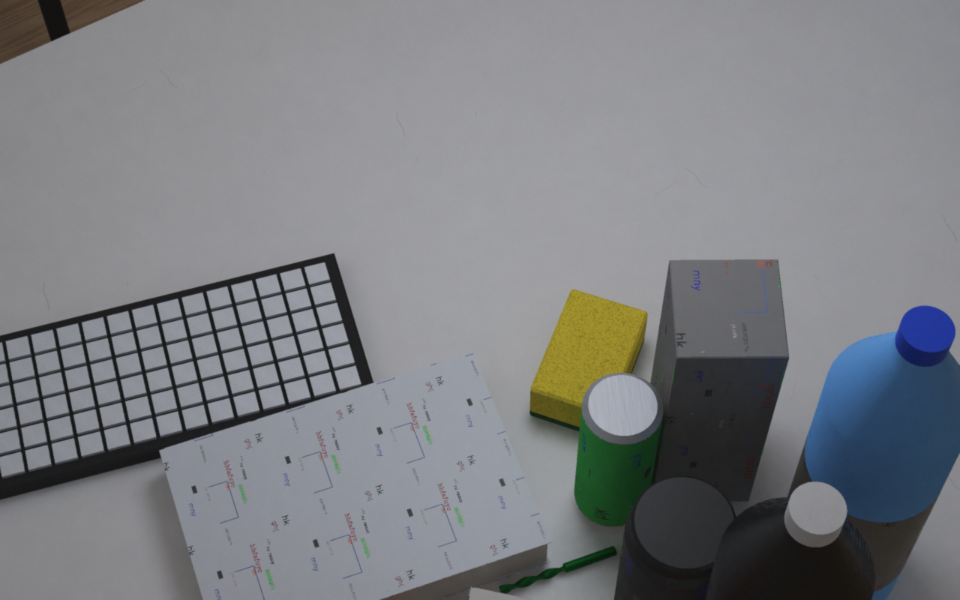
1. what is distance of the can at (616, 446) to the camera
Approx. 44.8 inches
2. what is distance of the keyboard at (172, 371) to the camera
Approx. 51.1 inches
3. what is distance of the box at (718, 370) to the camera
Approx. 43.1 inches
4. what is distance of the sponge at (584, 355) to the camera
Approx. 50.1 inches
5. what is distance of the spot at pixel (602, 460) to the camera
Approx. 45.7 inches
